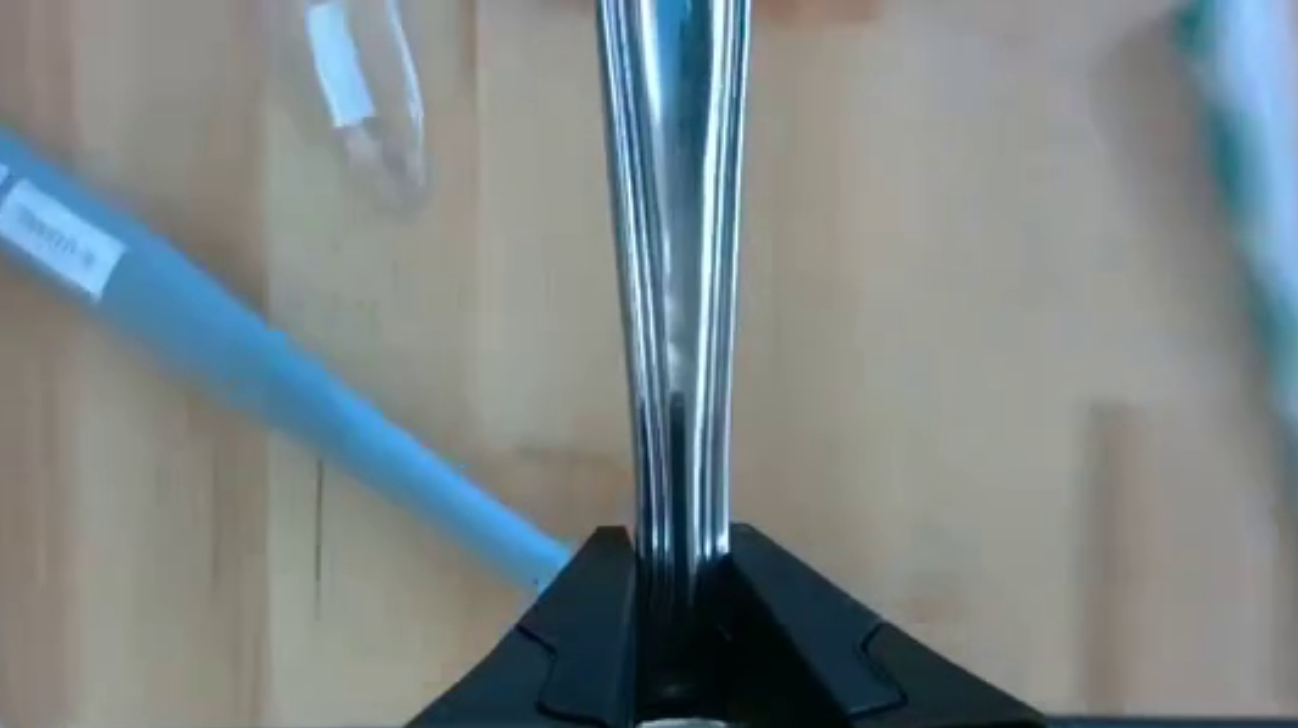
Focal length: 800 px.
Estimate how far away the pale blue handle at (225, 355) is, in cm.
16.9
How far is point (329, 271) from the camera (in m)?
0.176
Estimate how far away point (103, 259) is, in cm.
16.4
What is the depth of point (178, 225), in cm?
17.7
